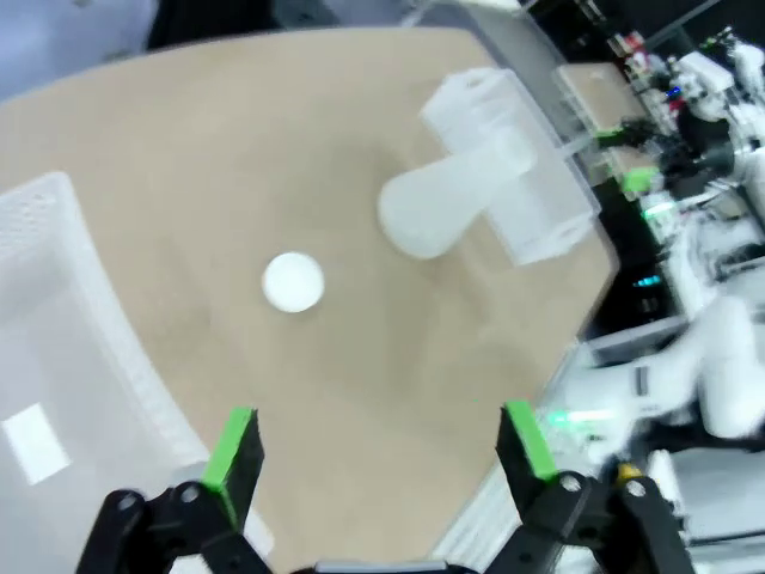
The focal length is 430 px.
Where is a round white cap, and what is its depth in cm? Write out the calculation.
Position in the image: (293, 282)
Edge pixels: (279, 255), (306, 309)
Size in pixels = √((306 - 279)² + (309 - 255)²) = 60 px
Physical size ≈ 5.5 cm
Distance = focal length × physical size / size in pixels = 430 × 5.5 / 60 = 39.4 cm
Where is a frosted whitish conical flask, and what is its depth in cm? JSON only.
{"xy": [445, 203], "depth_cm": 42.5}
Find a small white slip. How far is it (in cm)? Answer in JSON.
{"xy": [35, 438], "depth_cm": 22.5}
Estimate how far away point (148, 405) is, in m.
0.265
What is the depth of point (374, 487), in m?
0.374
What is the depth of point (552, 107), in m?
3.033
